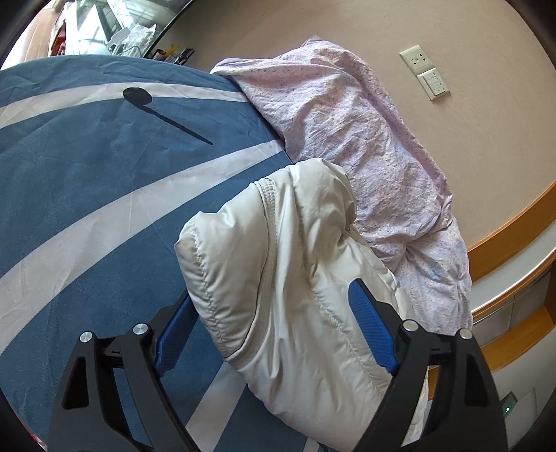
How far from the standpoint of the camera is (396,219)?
1.452ft

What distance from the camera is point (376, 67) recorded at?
0.442m

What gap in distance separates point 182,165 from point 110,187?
78mm

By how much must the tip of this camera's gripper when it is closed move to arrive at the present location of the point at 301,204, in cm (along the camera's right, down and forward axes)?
(1.7, -4.9, 1.1)

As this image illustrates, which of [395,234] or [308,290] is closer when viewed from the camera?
[308,290]

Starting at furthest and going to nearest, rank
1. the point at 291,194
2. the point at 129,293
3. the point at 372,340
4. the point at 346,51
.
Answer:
the point at 346,51 → the point at 291,194 → the point at 129,293 → the point at 372,340

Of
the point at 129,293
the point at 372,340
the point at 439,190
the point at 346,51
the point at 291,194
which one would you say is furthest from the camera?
the point at 439,190

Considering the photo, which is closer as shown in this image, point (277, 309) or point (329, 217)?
point (277, 309)

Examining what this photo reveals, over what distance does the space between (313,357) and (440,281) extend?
616 millimetres

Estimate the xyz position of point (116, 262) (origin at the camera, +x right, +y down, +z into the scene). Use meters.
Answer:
(-0.096, 0.022, 0.100)

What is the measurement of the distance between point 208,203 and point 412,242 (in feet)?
1.844

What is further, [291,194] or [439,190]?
[439,190]

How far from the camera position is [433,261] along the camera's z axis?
19.22 inches

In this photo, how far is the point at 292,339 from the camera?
103mm

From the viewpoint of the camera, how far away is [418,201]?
445 millimetres

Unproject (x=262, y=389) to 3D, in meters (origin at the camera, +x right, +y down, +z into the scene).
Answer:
(-0.008, 0.092, 0.095)

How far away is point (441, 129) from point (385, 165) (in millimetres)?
291

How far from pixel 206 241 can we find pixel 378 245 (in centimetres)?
43.9

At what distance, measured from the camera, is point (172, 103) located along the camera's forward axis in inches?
7.89

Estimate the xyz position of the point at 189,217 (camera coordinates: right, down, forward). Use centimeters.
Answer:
(-7.1, -0.7, 16.5)

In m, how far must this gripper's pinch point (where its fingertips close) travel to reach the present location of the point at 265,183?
0.063

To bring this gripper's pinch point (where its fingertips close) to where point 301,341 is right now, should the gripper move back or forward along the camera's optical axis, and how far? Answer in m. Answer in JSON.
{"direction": "back", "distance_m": 0.025}

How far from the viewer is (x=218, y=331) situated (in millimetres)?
92

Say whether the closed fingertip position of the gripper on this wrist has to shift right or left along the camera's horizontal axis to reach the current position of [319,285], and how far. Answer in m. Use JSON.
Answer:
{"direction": "right", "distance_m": 0.027}

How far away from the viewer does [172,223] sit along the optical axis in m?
0.148

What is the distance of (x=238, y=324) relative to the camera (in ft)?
0.310

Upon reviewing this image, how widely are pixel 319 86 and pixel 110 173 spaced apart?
421 millimetres
